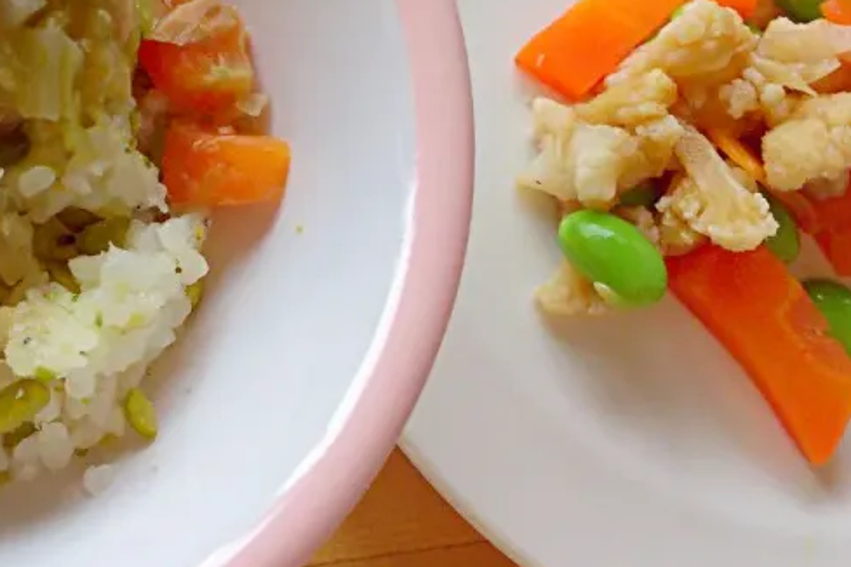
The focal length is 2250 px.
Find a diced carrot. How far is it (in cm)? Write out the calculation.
Position in the image: (773, 340)
Edge pixels: (700, 247), (844, 430)
Apparent span = sqrt((844 - 700)^2 + (430 - 247)^2) = 233 px
Real span: about 3.3 cm
Depth = focal length * real span / apparent span = 2250 * 3.3 / 233 = 31.9 cm
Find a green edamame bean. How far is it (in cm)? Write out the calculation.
Position in the image: (613, 258)
Edge pixels: (564, 216), (662, 298)
Apparent span = sqrt((662 - 564)^2 + (298 - 216)^2) = 128 px
Real span: about 1.7 cm
Depth = focal length * real span / apparent span = 2250 * 1.7 / 128 = 29.9 cm
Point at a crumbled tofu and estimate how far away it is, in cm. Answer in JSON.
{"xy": [829, 138], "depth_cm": 31.9}
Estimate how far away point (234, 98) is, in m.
0.27
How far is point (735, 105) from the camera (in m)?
0.33
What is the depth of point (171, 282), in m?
0.25
